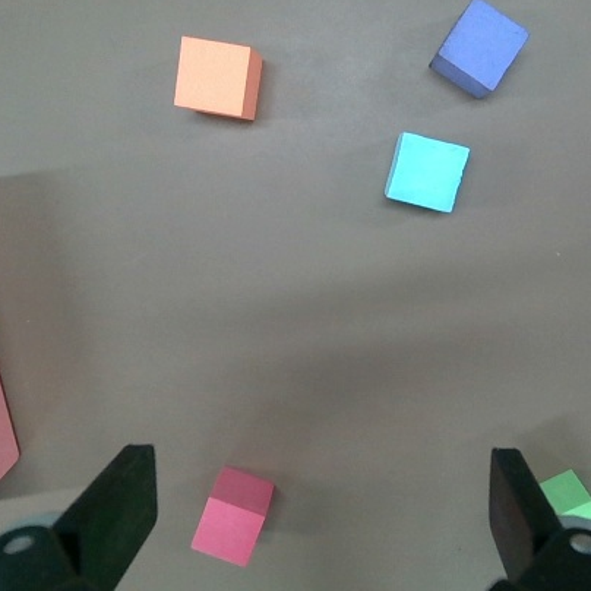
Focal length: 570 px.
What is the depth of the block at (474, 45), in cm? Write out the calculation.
Physical size: about 5.8 cm
Edges: (452, 31), (508, 68)
Size in the image = sqrt((508 - 452)^2 + (68 - 31)^2) = 67 px
Depth = focal length * physical size / size in the image = 570 * 5.8 / 67 = 49.3 cm
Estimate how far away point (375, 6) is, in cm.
53.7
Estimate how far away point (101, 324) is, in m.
0.578
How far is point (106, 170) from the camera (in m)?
0.556
